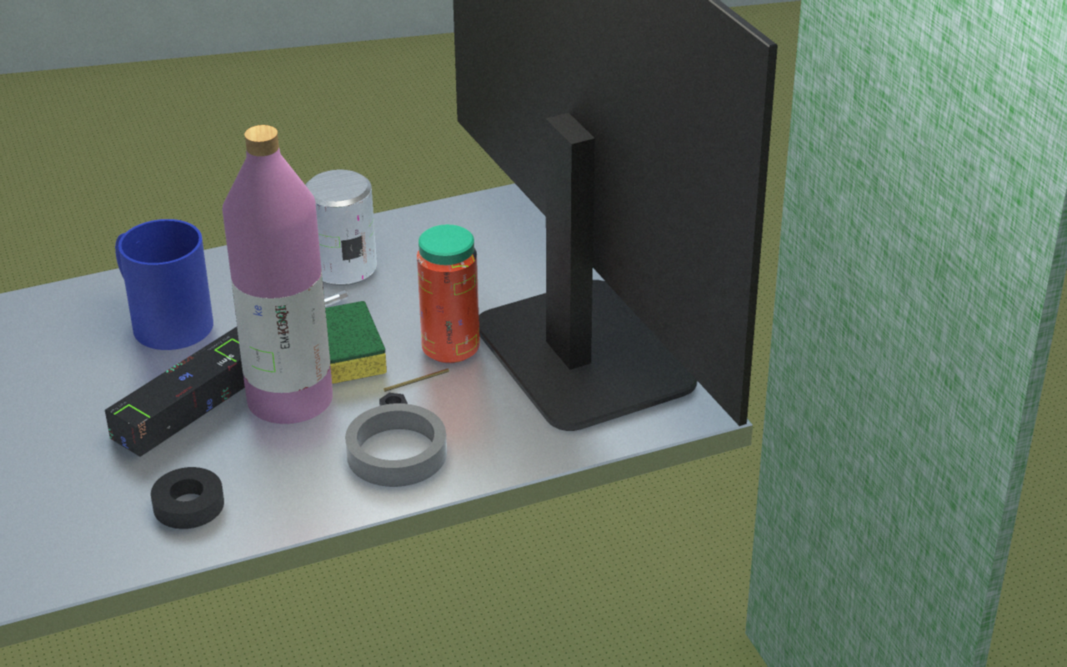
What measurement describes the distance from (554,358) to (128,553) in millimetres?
486

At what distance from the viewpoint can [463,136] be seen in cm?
412.3

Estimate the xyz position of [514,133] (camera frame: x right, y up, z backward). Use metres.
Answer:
(-0.020, 0.210, -1.918)

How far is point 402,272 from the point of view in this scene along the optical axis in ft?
6.72

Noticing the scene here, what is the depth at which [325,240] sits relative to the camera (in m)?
1.99

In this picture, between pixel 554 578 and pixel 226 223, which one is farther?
pixel 554 578

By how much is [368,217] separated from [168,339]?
25.5cm

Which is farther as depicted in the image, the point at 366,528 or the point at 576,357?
the point at 576,357

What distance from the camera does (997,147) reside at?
1.89 meters

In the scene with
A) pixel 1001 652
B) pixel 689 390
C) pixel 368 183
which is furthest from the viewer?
pixel 1001 652

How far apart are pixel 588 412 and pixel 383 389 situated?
215 millimetres

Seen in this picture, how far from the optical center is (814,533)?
8.336ft

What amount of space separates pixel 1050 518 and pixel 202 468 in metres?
1.80

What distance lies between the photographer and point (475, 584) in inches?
116.64

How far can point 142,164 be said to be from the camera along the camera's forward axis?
4032mm

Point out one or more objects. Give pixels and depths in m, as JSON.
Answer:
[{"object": "monitor", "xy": [626, 193], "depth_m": 1.707}]

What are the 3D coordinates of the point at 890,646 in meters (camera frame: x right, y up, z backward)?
(0.470, -0.412, -2.394)

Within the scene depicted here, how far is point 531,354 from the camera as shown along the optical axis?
6.256 ft
